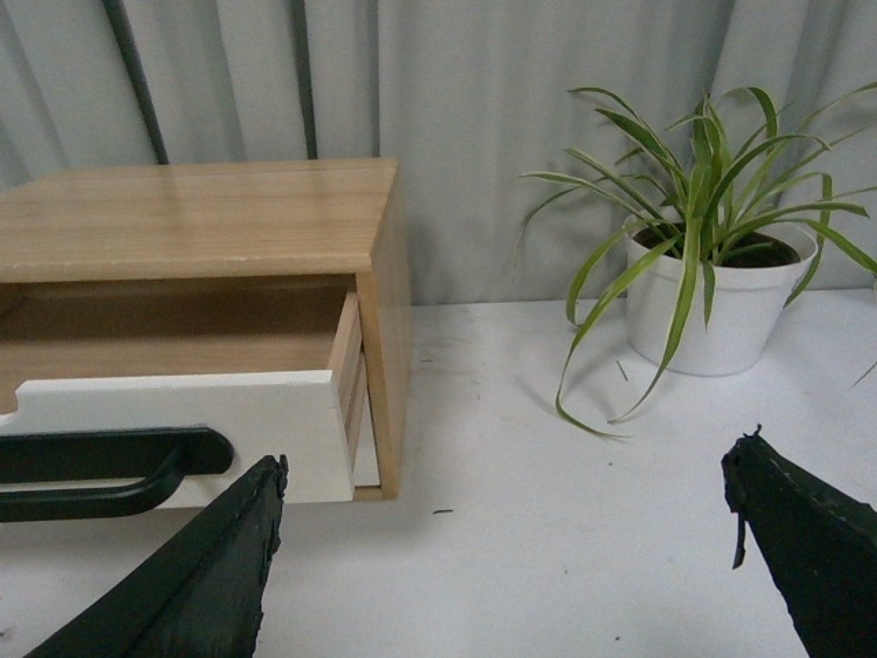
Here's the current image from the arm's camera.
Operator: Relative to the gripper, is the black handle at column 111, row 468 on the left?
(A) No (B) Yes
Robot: B
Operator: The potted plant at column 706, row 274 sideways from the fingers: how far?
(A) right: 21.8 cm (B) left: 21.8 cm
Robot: A
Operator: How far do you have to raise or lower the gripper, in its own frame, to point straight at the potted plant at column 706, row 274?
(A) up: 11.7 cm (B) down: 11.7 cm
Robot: B
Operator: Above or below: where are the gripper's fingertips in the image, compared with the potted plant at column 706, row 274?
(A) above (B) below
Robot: B
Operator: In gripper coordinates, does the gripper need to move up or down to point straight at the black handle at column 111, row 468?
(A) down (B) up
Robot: A
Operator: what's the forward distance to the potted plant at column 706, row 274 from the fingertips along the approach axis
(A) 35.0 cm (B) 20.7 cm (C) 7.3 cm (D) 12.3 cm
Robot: A
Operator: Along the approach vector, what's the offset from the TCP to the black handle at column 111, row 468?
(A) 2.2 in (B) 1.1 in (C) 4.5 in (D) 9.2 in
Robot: C
